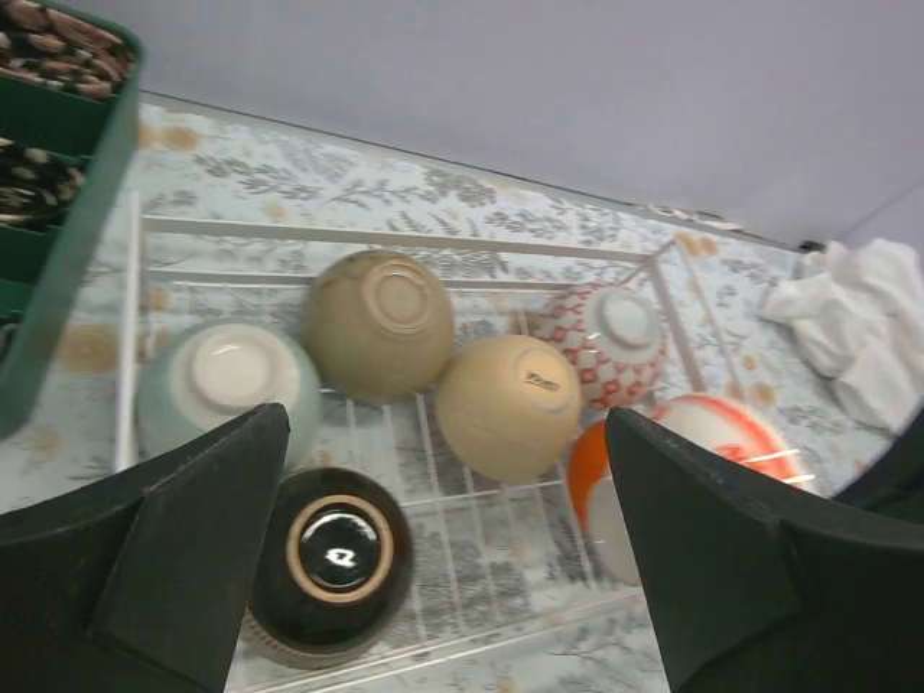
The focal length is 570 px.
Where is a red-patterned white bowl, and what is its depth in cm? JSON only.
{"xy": [604, 328], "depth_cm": 43.7}
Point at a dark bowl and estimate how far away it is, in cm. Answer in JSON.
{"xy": [335, 571], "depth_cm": 28.1}
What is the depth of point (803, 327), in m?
0.666
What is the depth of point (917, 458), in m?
0.226
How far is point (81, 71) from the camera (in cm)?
41.6
